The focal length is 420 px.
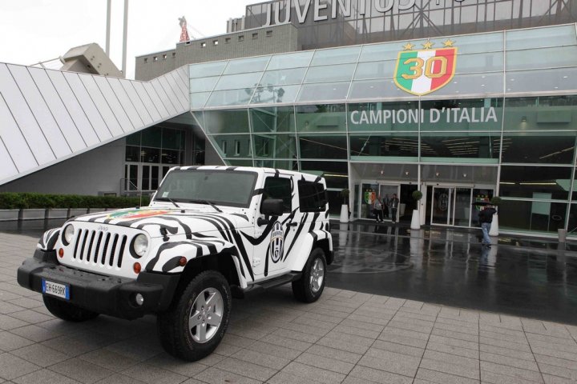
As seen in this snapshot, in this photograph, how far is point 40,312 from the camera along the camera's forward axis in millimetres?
5164

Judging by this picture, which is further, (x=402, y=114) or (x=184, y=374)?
(x=402, y=114)

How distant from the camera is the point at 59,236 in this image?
4457mm

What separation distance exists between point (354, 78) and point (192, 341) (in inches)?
784

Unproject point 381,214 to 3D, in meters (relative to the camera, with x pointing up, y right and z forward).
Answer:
(-1.20, 4.91, 22.14)

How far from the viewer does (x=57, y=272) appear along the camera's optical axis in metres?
4.09

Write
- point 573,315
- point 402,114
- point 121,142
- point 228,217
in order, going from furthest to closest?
point 121,142 → point 402,114 → point 573,315 → point 228,217

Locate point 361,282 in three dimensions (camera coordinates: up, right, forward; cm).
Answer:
(-183, 148, 857)

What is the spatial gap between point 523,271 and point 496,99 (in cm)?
1060

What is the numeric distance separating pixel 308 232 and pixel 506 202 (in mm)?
16575

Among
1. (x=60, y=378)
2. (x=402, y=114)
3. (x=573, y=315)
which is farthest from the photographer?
(x=402, y=114)

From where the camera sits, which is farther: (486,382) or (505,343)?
(505,343)

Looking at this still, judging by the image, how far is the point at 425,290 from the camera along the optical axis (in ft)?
26.8

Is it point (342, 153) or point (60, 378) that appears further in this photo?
point (342, 153)

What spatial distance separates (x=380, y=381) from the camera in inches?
154

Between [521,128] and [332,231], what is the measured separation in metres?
9.48

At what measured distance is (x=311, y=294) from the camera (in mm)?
6438

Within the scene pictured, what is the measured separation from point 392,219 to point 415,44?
30.4ft

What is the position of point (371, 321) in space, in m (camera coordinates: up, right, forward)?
(-1.79, 1.14, 5.81)

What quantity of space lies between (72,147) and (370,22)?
29.7 metres

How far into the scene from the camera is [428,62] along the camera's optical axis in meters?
20.9

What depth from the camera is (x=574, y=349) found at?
5.16 metres

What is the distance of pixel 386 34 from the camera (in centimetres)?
3788
